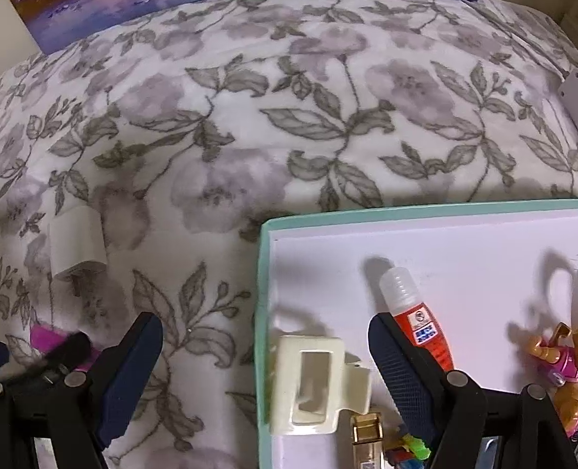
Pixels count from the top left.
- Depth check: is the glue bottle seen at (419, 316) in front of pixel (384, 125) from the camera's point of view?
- yes
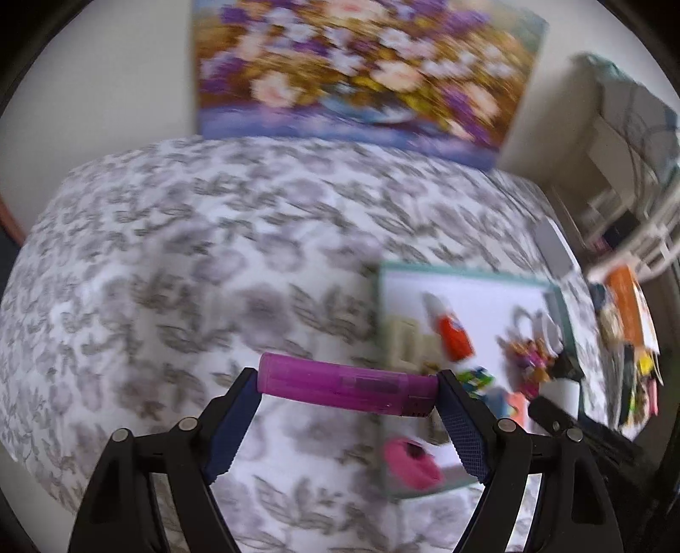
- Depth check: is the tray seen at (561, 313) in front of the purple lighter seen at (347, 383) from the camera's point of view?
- no
